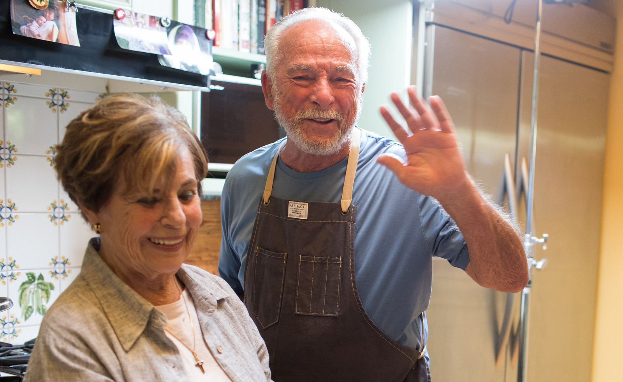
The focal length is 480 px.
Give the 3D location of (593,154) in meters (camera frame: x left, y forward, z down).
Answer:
(-1.51, 2.56, -0.19)

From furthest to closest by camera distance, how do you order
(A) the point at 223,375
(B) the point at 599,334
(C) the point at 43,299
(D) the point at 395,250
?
(B) the point at 599,334 → (C) the point at 43,299 → (D) the point at 395,250 → (A) the point at 223,375

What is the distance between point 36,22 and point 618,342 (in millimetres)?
2963

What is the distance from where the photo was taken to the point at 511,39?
7.33 feet

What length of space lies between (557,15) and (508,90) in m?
0.49

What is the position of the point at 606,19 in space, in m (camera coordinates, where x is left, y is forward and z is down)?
(-1.54, 2.51, -0.89)

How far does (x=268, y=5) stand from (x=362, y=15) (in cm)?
44

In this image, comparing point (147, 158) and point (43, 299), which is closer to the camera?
point (147, 158)

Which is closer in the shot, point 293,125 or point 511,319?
point 293,125

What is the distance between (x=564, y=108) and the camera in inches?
95.3

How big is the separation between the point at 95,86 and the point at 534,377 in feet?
8.16

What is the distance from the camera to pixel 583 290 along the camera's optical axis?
2611 mm

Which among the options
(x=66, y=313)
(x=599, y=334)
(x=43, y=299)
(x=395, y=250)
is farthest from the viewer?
(x=599, y=334)

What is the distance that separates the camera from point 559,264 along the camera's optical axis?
2.48m

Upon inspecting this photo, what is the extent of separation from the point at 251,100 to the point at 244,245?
848mm

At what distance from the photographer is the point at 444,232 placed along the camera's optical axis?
1.18m

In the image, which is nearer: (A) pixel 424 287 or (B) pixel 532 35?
(A) pixel 424 287

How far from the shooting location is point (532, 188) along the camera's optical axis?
7.54 feet

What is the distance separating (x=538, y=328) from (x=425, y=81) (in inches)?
54.4

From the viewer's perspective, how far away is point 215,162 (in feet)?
6.53

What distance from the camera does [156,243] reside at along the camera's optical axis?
813mm

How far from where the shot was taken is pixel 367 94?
2.20 meters

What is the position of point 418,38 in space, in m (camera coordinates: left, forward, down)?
(-0.46, 2.05, -0.65)
